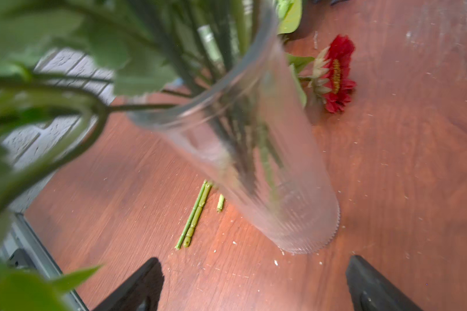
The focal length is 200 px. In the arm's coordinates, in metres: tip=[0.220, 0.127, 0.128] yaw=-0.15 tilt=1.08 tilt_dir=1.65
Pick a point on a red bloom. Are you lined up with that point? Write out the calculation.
Red bloom: pixel (341, 85)
Spot straight below the gripper: (305, 280)
Gap right in the image ≈ 0.078 m
Gap up in the image ≈ 0.211 m
Image right, in the arm's axes = (cos(yaw), sin(yaw)) = (cos(-0.15), sin(-0.15)) = (0.989, -0.149)
Image up, in the arm's axes = (-sin(yaw), cos(yaw)) = (0.149, 0.989)
Move = gap right × image right + gap up × image up = 0.078 × (0.989, -0.149) + 0.211 × (0.149, 0.989) = (0.109, 0.197) m
Target = tip + move = (0.220, 0.127) + (0.109, 0.197) = (0.329, 0.324) m
Length of the move = √(0.109² + 0.197²) = 0.225 m
Lined up (within 0.02 m)? 0.225 ≥ 0.02, so no
